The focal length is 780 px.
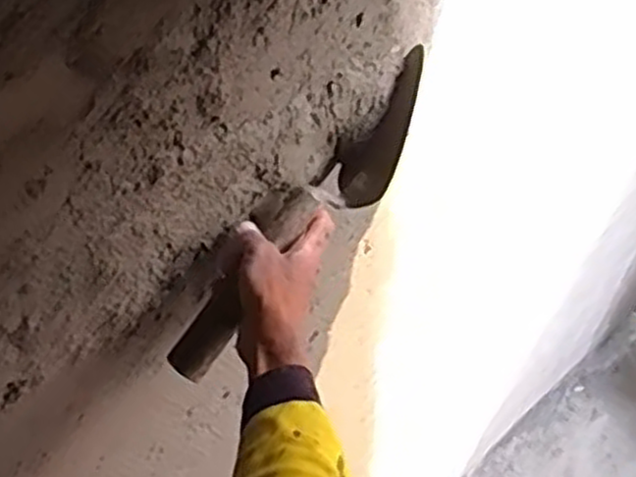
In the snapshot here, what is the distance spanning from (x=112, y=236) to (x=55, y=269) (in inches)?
1.76

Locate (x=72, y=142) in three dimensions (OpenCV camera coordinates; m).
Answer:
(-0.152, -0.059, 0.473)

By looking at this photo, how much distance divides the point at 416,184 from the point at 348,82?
1.169 m

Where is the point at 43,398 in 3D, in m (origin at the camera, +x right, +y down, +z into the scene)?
(-0.214, 0.125, 0.603)

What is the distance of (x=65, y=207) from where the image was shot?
0.499 metres

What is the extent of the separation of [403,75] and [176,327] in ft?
0.941

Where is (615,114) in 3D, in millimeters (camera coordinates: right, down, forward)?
(550, -231, 1481)

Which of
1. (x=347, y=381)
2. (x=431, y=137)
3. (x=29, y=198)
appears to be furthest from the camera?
(x=431, y=137)

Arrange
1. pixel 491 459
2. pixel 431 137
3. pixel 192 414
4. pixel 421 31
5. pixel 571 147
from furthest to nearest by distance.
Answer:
pixel 491 459 → pixel 431 137 → pixel 571 147 → pixel 192 414 → pixel 421 31

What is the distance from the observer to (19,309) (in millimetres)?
520

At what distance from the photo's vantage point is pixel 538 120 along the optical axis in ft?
5.229

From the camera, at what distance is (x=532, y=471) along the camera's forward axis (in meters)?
2.151

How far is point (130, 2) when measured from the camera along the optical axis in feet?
1.444

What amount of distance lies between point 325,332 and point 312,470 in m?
0.448

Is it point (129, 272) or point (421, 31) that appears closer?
point (129, 272)

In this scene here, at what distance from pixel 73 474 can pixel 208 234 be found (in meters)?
0.272

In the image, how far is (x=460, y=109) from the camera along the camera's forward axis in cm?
167.7

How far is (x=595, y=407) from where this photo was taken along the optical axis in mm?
2234

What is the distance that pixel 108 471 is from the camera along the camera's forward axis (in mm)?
751

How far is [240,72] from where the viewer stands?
1.775ft

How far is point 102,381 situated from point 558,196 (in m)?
1.194

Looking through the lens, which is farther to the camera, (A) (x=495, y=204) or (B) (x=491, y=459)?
(B) (x=491, y=459)

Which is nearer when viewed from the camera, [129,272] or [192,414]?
[129,272]
